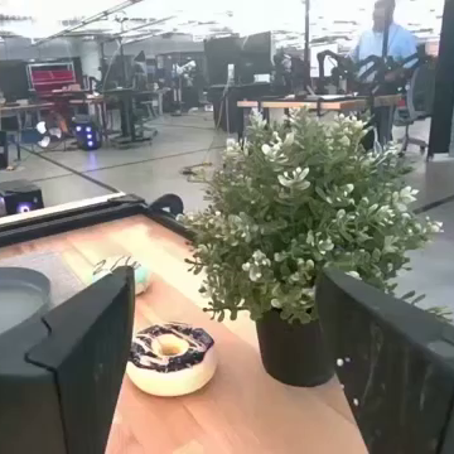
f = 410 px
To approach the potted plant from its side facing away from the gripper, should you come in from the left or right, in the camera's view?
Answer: right
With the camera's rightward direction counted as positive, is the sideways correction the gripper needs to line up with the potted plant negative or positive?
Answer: positive
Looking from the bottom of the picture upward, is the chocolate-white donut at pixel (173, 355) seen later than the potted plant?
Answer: no
